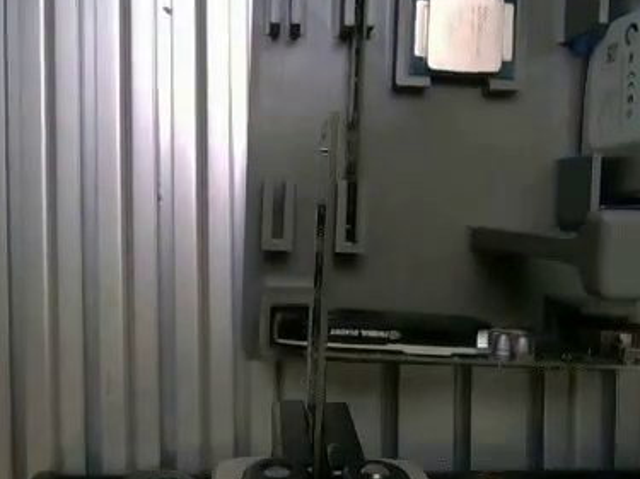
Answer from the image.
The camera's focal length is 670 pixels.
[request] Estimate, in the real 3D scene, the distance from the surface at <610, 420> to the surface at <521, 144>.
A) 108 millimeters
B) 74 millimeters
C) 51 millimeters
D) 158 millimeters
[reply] D
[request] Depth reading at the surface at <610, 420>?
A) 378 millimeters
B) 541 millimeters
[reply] A
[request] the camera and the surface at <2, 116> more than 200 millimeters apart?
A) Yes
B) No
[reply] A
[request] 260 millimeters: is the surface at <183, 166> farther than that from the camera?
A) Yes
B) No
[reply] A
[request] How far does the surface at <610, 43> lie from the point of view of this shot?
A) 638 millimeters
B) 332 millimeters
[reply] B
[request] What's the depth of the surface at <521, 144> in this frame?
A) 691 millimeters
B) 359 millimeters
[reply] B
